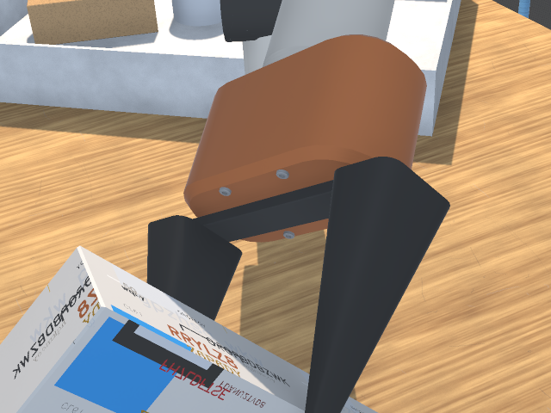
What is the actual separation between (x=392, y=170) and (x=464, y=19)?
0.906 meters

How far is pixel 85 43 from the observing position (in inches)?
45.12

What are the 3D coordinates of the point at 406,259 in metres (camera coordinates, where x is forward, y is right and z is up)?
(0.308, 0.046, -0.019)

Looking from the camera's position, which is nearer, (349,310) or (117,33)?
(349,310)

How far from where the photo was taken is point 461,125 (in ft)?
3.036

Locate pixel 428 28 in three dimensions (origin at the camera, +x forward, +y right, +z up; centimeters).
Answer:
(112.6, 19.7, 22.9)

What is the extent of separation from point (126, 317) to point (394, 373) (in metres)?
0.417

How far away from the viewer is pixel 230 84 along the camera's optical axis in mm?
394

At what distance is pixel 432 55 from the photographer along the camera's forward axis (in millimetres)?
1061

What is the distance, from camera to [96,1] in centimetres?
112.5

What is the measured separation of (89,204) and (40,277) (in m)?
0.111

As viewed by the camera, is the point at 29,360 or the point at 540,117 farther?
the point at 540,117

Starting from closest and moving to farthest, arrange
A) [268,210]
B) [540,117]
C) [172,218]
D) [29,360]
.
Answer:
[29,360]
[268,210]
[172,218]
[540,117]

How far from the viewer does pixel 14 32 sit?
1.190 m

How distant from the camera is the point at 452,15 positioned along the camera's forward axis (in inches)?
41.08

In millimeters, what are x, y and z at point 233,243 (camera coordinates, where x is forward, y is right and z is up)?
(776, -37, -32)

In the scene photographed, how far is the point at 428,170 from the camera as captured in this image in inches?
33.69

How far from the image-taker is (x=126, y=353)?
0.253 metres

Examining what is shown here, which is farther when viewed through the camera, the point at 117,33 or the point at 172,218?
the point at 117,33

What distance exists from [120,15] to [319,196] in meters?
0.867

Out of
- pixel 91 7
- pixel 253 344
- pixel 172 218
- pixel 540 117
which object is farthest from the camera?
pixel 91 7

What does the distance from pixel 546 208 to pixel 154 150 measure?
15.60 inches

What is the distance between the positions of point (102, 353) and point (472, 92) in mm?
801
